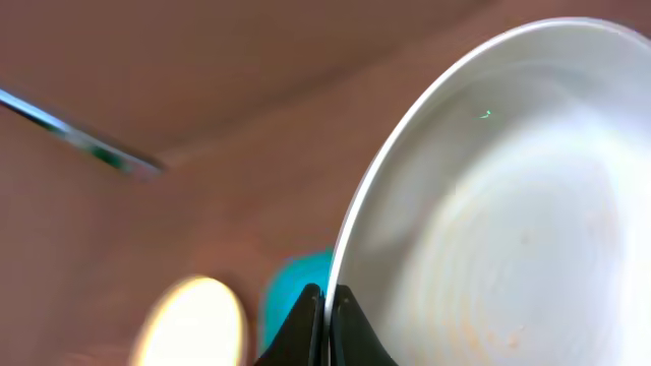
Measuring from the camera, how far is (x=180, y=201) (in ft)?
1.977

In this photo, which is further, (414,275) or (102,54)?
(102,54)

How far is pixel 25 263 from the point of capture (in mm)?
596

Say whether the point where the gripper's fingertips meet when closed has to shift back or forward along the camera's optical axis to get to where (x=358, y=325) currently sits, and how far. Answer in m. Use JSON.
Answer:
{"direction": "back", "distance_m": 0.027}

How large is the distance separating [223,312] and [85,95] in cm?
49.7

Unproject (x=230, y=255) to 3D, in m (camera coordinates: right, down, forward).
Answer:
(-0.137, 0.102, 0.467)

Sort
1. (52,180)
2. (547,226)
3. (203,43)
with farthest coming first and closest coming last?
1. (52,180)
2. (203,43)
3. (547,226)

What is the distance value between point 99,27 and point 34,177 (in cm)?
36.5

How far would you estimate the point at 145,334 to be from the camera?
0.473m

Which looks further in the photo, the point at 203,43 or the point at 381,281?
the point at 203,43

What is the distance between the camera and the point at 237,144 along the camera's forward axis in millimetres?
601

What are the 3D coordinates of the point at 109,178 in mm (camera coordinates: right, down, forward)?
(-525, -13, 788)

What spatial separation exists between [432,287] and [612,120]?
0.297ft

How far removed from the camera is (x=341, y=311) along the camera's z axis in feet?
0.246

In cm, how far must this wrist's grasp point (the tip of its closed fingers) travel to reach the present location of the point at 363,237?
2.2

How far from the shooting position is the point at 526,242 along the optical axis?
0.123 meters

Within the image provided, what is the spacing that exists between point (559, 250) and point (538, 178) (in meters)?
0.032

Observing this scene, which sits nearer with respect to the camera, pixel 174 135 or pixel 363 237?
pixel 363 237

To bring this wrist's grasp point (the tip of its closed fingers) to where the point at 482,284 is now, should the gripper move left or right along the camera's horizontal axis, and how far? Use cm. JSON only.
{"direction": "right", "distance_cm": 5.8}

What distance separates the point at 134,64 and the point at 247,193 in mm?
291

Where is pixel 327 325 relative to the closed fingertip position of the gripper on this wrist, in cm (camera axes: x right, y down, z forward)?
(0.1, 0.1, -1.5)

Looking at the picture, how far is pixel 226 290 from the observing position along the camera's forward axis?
42.5 cm

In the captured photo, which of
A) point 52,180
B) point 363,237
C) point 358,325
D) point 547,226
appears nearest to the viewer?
point 358,325

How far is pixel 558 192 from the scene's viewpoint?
0.123 meters

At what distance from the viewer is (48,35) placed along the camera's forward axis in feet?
1.638

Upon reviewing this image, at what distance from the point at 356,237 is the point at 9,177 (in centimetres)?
79.4

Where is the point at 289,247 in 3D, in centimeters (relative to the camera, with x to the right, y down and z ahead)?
(-4.8, 8.1, 41.9)
